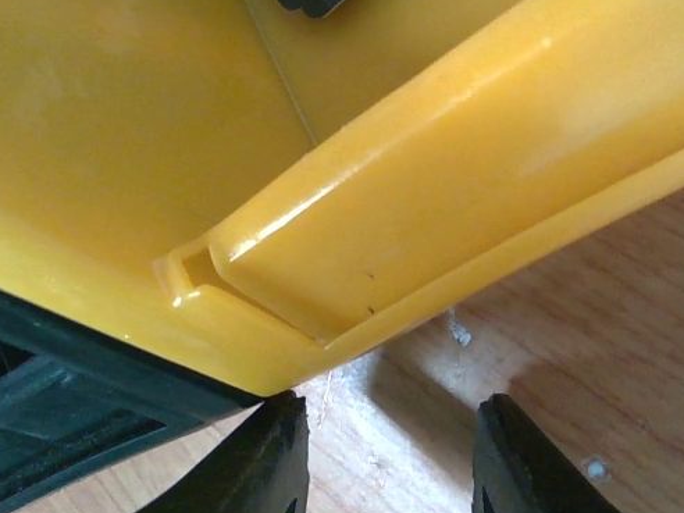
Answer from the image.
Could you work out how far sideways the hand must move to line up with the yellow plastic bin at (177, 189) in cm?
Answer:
2.7 cm left
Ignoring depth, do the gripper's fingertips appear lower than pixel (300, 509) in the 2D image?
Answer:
no
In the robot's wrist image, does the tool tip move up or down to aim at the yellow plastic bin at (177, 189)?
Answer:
up
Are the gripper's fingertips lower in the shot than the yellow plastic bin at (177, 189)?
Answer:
yes
